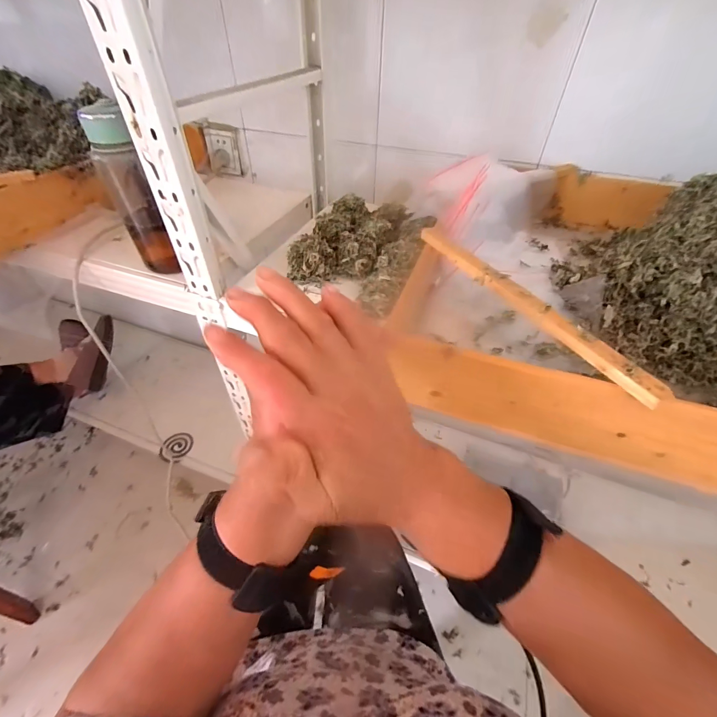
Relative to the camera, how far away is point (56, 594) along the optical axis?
85.3cm

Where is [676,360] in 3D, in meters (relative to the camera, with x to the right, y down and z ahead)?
(0.359, 0.002, 0.397)

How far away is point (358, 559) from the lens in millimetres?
543

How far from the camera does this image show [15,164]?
53.6 cm

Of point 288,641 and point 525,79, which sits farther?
point 525,79

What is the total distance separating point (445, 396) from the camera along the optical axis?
0.32 m

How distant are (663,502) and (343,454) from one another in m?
1.12

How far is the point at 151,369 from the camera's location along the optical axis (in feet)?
3.69

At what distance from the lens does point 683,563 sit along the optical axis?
864 mm

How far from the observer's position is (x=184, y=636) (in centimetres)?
21.4

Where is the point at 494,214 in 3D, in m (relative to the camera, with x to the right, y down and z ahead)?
(0.198, -0.211, 0.515)

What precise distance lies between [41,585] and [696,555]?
1.60 meters

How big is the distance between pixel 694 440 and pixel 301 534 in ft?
1.00

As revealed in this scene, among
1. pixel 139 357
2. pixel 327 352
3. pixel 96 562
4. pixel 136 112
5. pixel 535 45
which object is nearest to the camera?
pixel 327 352

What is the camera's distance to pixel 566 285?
0.49m

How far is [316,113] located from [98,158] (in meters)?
0.37

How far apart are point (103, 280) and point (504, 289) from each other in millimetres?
565

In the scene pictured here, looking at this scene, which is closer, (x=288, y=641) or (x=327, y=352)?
(x=327, y=352)

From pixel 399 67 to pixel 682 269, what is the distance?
530mm

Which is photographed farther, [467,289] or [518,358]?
[467,289]

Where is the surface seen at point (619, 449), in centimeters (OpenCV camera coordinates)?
(22.0, 7.7, 29.6)

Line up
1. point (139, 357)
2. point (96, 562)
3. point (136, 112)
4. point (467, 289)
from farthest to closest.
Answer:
point (139, 357), point (96, 562), point (467, 289), point (136, 112)

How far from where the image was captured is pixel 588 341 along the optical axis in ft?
0.93
